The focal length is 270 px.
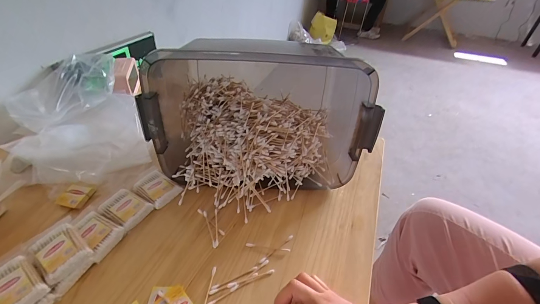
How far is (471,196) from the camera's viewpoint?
1.283 meters

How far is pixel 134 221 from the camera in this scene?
0.447 metres

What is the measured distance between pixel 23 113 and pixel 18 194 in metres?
0.160

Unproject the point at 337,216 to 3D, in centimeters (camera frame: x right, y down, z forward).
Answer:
(12.3, 11.8, 49.3)

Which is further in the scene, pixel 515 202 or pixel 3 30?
pixel 515 202

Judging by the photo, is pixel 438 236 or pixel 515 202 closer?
pixel 438 236

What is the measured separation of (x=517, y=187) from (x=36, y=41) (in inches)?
76.40

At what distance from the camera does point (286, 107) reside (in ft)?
1.917

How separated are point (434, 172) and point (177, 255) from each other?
1403 mm

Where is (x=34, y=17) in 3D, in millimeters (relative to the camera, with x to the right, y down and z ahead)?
(-549, -312, 625)

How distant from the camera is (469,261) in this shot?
42.2cm

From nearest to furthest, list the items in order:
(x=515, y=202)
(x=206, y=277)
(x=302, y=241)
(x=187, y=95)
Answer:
(x=206, y=277)
(x=302, y=241)
(x=187, y=95)
(x=515, y=202)

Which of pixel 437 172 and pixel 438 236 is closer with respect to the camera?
pixel 438 236

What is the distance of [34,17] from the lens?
2.051 feet

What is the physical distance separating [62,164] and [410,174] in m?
1.432

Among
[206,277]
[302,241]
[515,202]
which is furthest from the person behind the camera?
[515,202]

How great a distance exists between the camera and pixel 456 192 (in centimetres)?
130.8

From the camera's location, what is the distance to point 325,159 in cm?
57.3

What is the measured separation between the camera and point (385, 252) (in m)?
0.603

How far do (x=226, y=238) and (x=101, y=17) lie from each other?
776mm

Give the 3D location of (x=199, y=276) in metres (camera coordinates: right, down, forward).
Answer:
(-0.105, 0.184, 0.397)

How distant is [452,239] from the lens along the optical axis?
44.7 centimetres

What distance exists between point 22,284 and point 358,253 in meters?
0.472
